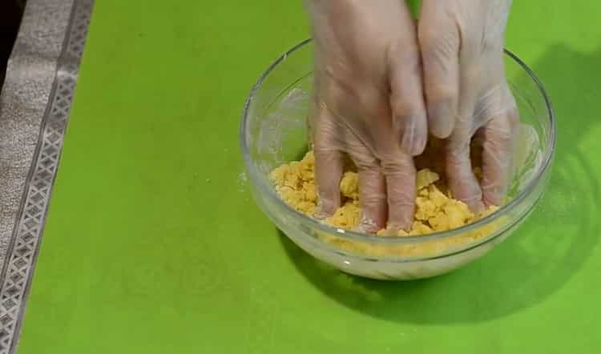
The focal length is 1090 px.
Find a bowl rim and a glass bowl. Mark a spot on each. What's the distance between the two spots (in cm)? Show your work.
Bowl rim: pixel (395, 239), depth: about 75.6 cm
Glass bowl: pixel (379, 253), depth: about 77.7 cm
Gap in the image plane: about 1.5 cm
Depth gap = 77.7 - 75.6 = 2.1 cm
Total distance = sqrt(gap in the image plane^2 + depth gap^2) = sqrt(1.5^2 + 2.1^2) = 2.6 cm
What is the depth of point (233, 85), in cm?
98.3
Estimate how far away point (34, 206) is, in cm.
93.6
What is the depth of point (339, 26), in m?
0.751
